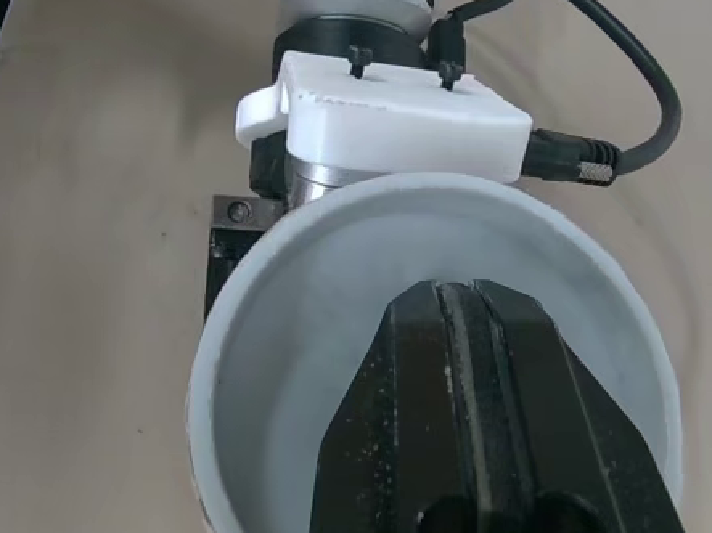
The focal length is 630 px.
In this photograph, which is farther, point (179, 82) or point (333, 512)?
point (179, 82)

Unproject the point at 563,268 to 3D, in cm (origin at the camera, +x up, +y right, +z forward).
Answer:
(0.0, 3.4, 10.1)

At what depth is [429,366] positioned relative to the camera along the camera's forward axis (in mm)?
68

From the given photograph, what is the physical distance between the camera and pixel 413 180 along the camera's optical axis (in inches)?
3.79

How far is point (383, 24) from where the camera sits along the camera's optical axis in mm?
173

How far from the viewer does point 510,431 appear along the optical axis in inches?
2.42

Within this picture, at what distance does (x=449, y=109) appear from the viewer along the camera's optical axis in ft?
0.392

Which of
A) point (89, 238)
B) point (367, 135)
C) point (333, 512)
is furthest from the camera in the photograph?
point (89, 238)

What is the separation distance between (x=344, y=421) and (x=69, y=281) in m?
0.195

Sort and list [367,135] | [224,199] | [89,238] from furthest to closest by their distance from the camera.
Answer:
[89,238] → [224,199] → [367,135]

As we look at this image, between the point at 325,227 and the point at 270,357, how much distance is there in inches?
0.83

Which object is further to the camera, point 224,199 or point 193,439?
point 224,199

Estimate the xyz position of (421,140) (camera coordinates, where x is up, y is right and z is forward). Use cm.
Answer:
(2.4, 1.2, 11.9)

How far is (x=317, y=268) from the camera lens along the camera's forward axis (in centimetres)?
9.8

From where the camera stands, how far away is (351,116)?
114 millimetres

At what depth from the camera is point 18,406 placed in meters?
0.219

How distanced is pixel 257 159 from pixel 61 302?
0.106 meters

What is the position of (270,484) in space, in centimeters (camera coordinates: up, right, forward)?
(-3.0, -1.2, 8.9)

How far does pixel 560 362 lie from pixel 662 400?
3.3cm

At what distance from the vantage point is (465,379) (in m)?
0.067

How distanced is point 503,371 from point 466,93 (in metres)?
0.094

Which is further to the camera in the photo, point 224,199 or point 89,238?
point 89,238

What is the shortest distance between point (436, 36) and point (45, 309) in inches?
6.41
